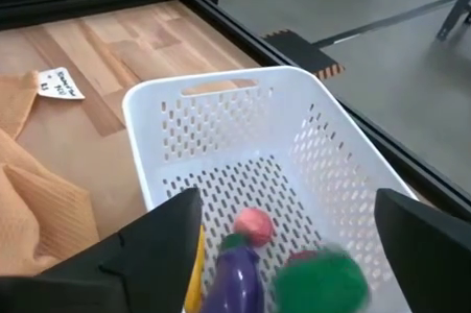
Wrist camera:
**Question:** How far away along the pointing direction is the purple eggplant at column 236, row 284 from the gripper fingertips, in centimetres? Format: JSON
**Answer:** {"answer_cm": 5.3}

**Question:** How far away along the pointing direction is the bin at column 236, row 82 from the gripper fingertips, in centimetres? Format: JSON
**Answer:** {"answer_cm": 16.6}

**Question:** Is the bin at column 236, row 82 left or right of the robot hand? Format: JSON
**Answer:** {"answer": "left"}

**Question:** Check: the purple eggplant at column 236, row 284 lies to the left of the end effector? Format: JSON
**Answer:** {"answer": true}

